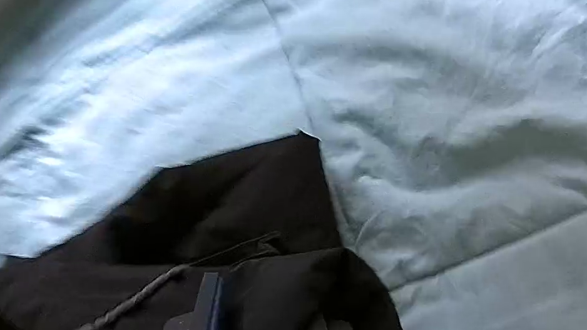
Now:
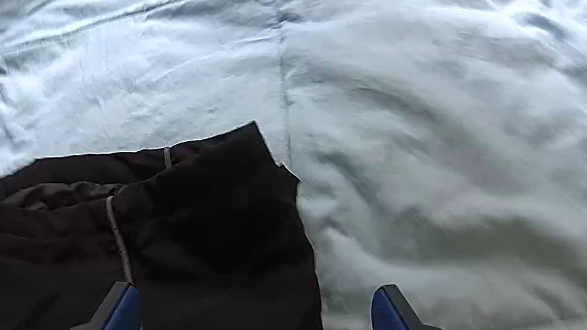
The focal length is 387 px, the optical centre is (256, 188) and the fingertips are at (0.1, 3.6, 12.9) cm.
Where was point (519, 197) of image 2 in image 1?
[521, 101]
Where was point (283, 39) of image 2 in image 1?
[280, 29]
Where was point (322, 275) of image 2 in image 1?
[365, 218]
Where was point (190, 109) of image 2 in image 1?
[218, 112]
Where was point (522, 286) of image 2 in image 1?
[548, 180]
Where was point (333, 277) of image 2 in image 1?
[376, 217]
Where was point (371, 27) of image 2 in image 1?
out of view
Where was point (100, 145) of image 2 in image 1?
[148, 165]
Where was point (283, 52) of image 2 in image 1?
[283, 40]
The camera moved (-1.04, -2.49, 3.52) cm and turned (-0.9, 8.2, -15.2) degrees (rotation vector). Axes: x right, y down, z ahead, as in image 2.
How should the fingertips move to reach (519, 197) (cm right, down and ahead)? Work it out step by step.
Same point in image 1: (521, 101)
Lens distortion: too large to triangulate
Depth by eye ≈ 22.6 cm
Right of the camera ≈ 18.5 cm
Down from the camera ≈ 0.6 cm
From the fingertips = (right, down, depth) − fingertips = (18.5, 0.6, 22.6) − (0.1, 3.6, 12.9) = (18.4, -3.0, 9.7) cm
Between the fingers? no
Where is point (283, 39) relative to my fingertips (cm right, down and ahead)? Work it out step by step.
Same point in image 1: (280, 29)
Lens distortion: too large to triangulate
Depth by eye ≈ 32.7 cm
Right of the camera ≈ 2.5 cm
Down from the camera ≈ -13.4 cm
From the fingertips = (right, down, depth) − fingertips = (2.5, -13.4, 32.7) − (0.1, 3.6, 12.9) = (2.4, -17.0, 19.8) cm
Between the fingers? no
